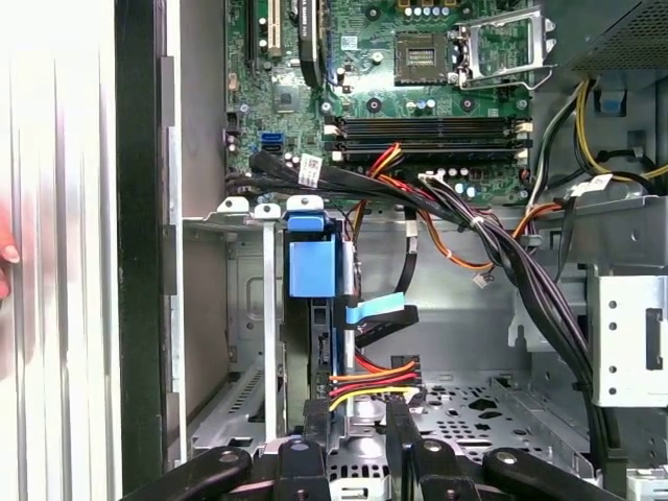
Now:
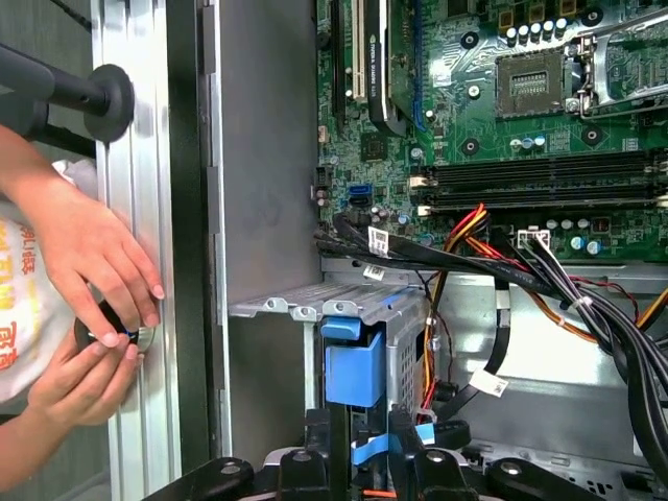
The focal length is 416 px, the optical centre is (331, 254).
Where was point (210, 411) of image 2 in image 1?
[158, 321]
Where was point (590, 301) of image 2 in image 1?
[482, 220]
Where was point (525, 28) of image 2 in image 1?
[419, 10]
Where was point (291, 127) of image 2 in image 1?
[209, 63]
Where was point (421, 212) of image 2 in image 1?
[335, 157]
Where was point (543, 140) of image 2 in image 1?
[433, 103]
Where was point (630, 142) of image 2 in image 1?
[493, 111]
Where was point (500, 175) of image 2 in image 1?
[400, 130]
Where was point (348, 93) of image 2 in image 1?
[261, 43]
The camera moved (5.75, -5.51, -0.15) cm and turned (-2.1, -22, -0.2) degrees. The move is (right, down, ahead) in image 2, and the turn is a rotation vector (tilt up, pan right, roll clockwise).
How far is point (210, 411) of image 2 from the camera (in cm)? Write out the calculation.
Same point in image 1: (158, 321)
Lens distortion: small
Corrected for the turn = (158, 321) rotated by (2.1, 22, 0.2) degrees = (327, 300)
Disparity in x = 327 - 210 = 117 px
Pixels from centre = 327 - 331 = -4 px
Depth = (focal length × move right - pixels from centre × move ahead) / disparity = (416 × 5.75 - (-4) × (-0.15)) / 117 = (2392 - 0.6) / 117 = 2391.4 / 117 = 20.4 cm
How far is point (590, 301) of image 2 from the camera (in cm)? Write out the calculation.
Same point in image 1: (482, 220)
Lens distortion: small
Corrected for the turn = (482, 220) rotated by (2.1, 22, 0.2) degrees = (706, 194)
Disparity in x = 706 - 590 = 116 px
Pixels from centre = 706 - 331 = 375 px
Depth = (focal length × move right - pixels from centre × move ahead) / disparity = (416 × 5.75 - 375 × (-0.15)) / 116 = (2392 - (-56.25)) / 116 = 2448.25 / 116 = 21.1 cm
